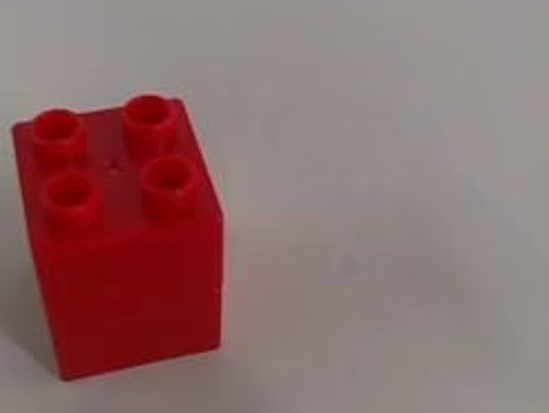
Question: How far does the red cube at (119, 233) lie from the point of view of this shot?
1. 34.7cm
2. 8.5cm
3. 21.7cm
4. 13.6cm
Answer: 4

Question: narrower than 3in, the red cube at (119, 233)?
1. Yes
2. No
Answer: 1

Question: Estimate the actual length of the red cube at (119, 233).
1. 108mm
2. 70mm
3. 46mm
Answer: 3

